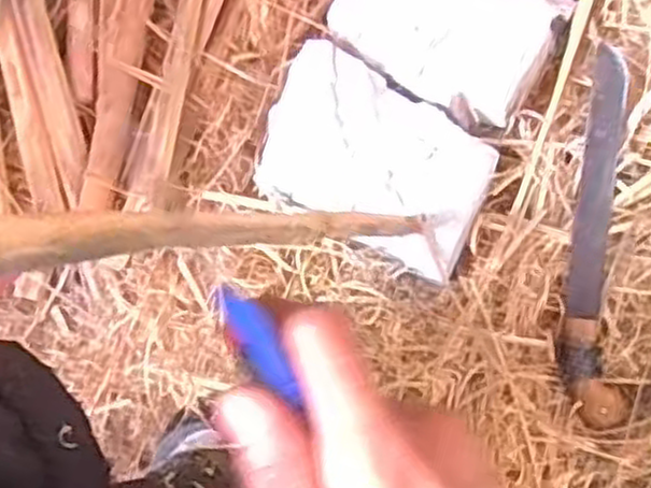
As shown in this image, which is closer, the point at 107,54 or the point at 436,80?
the point at 436,80

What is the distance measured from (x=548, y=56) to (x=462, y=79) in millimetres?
87

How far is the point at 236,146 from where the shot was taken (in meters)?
0.748

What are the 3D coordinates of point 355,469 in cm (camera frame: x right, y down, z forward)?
(0.8, 5.9, 21.1)

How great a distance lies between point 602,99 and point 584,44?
0.072 meters

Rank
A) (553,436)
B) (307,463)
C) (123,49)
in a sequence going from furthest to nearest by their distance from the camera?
(123,49) → (553,436) → (307,463)

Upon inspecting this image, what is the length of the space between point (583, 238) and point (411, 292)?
159 millimetres

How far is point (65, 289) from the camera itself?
74.8 centimetres

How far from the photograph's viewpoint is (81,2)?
0.821 m

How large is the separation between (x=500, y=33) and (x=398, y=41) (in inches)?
3.59

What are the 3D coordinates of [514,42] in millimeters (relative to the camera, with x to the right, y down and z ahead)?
(165, -175, 687)

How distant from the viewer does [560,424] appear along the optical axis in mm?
684

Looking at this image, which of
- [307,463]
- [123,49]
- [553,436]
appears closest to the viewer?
[307,463]

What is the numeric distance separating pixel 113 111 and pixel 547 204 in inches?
16.03

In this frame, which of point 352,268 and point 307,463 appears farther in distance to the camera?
point 352,268

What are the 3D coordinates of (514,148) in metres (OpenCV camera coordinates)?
(0.169, -0.085, 0.707)

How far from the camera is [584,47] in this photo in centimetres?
72.1

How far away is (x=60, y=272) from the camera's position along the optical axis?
753 millimetres

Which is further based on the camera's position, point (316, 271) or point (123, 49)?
point (123, 49)

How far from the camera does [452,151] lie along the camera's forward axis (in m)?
0.679

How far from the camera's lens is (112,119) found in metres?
0.767

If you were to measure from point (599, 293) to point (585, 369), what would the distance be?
67 mm

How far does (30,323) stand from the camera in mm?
743
